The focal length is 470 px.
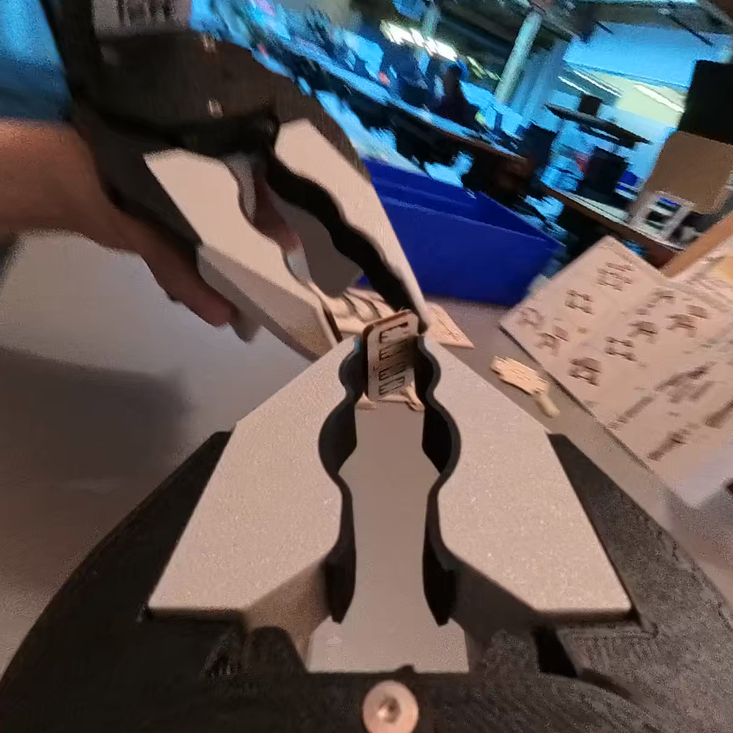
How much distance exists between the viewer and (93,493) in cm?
23.2

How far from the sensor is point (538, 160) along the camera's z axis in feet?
13.309

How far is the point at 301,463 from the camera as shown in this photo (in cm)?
8.6

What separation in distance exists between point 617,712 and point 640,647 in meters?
0.012

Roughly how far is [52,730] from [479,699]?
4.6 centimetres

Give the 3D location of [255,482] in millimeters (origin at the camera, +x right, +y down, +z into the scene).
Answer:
(-19, 21, 83)

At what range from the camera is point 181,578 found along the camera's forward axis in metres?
0.067

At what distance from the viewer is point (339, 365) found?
0.116 m

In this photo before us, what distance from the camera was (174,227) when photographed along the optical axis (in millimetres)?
161

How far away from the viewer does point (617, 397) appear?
45.2cm

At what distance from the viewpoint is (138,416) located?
0.282m

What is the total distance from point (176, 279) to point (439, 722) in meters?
0.199

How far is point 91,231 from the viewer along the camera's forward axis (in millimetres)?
247

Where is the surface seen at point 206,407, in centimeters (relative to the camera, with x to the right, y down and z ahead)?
(-10.1, 2.8, 30.5)

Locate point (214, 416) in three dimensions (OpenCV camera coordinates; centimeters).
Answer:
(-9.4, 3.3, 29.9)
